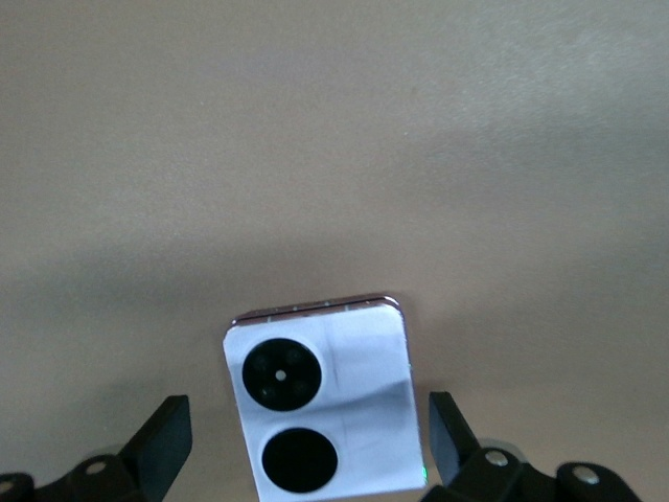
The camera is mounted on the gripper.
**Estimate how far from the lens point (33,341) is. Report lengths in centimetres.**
Approx. 18.0cm.

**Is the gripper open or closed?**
The gripper is open, with its two black fingers spread apart.

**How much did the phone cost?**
Can't tell from the photo.

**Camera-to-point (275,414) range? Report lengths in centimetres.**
Approx. 16.3cm.

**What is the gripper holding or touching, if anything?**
It doesn't appear to be holding anything, as there are gaps between its fingers and the phone.

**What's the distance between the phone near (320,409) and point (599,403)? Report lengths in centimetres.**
Approx. 12.1cm.

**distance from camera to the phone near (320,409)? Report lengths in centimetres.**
Approx. 16.2cm.

